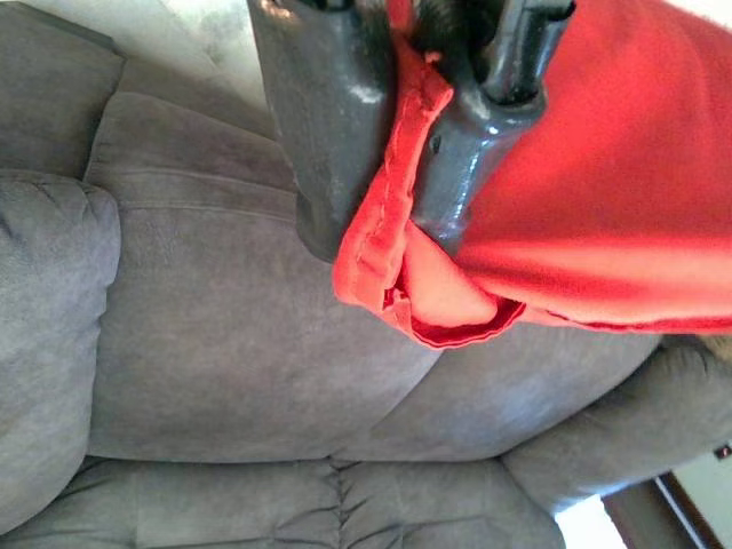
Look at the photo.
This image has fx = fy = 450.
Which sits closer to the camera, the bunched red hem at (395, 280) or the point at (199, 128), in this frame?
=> the bunched red hem at (395, 280)
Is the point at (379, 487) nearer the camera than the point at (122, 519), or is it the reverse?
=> the point at (122, 519)
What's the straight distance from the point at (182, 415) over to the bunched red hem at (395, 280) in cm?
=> 66.6 cm
